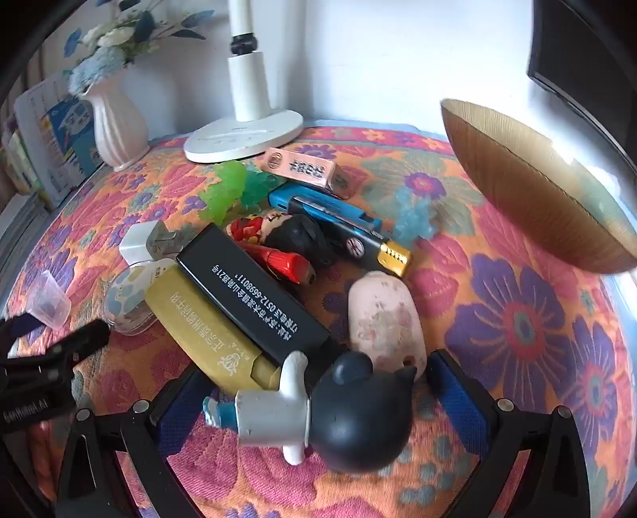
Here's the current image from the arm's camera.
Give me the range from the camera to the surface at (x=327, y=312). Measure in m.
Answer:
Estimated at 0.123 m.
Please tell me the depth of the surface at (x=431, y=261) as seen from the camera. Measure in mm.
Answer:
Depth: 141 mm.
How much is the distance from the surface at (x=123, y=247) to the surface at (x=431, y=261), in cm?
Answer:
That's roughly 20.0 cm.
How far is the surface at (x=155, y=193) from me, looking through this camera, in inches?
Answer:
Its depth is about 7.9 in.
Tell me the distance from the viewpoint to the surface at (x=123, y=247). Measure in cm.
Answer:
Roughly 12.2 cm.
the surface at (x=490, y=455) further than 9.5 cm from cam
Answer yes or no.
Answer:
no
